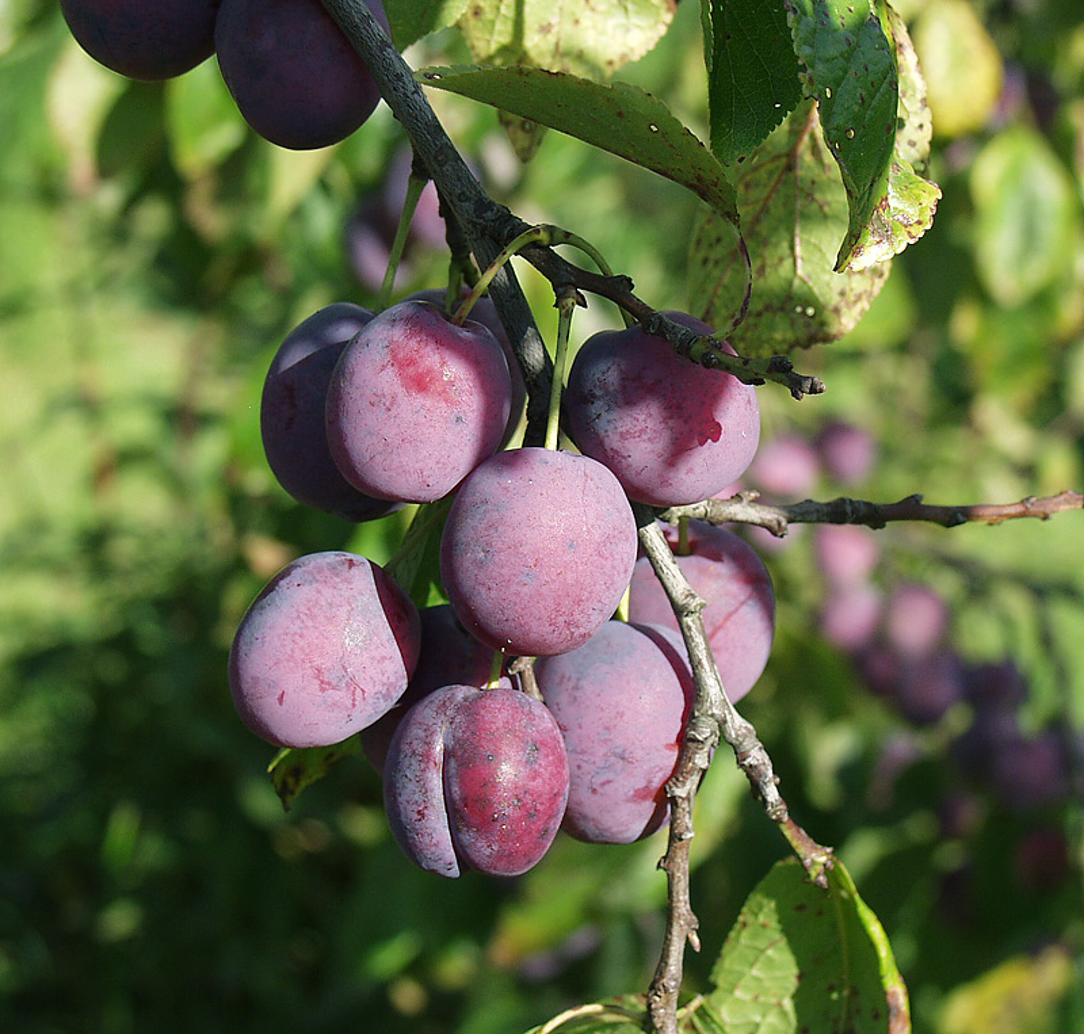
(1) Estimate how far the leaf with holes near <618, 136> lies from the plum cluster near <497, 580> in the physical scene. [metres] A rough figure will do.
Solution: 0.08 m
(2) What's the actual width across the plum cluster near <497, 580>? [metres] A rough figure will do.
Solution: 0.09 m
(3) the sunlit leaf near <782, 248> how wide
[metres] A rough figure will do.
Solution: 0.04 m
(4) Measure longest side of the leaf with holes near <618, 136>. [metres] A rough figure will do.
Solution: 0.06 m
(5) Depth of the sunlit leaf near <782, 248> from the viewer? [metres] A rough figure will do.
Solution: 0.36 m
